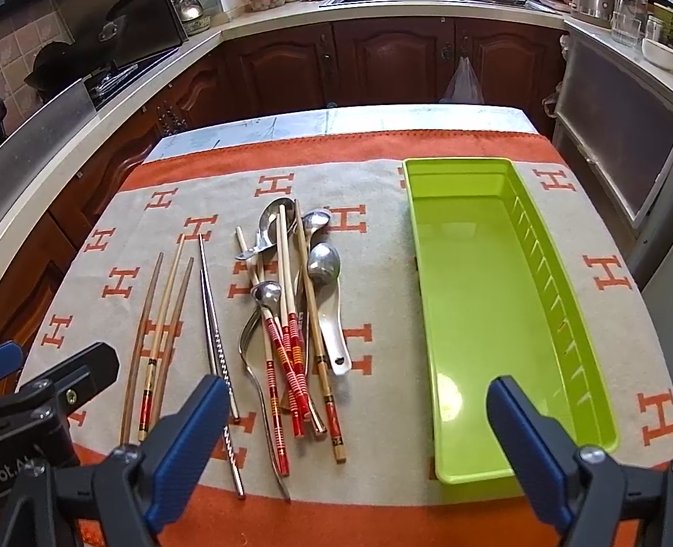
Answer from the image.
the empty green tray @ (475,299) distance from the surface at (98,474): 28.5 cm
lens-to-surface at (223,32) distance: 90.8 cm
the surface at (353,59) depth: 96.8 cm
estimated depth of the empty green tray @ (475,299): 28.6 cm
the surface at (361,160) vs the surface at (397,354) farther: The surface at (361,160)
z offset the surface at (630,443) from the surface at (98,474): 11.6 cm
